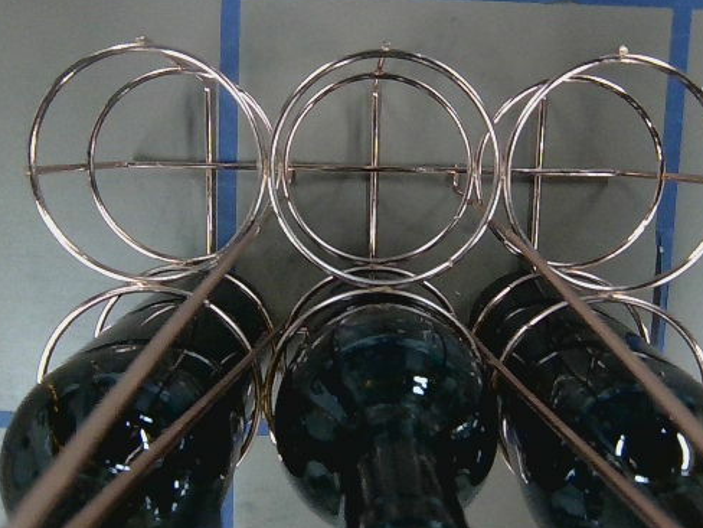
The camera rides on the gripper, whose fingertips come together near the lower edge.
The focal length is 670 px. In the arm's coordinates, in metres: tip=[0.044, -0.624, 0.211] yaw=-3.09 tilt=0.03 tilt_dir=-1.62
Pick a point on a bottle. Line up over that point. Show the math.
Bottle: at (562, 361)
Where the gripper would land: (409, 502)
Gap right in the image ≈ 0.063 m
Gap up in the image ≈ 0.014 m
Image right, in the arm's axes = (cos(yaw), sin(yaw)) = (cos(-3.09), sin(-3.09)) = (-0.999, -0.052)
Image up, in the arm's axes = (-sin(yaw), cos(yaw)) = (0.052, -0.999)
Move = gap right * image right + gap up * image up = 0.063 * (-0.999, -0.052) + 0.014 * (0.052, -0.999) = (-0.062, -0.017) m
New position = tip + move = (0.044, -0.624) + (-0.062, -0.017) = (-0.018, -0.641) m
Distance to move = sqrt((-0.062)^2 + (-0.017)^2) = 0.064 m
Lined up before the move (within 0.02 m)? 0.064 >= 0.02, so no
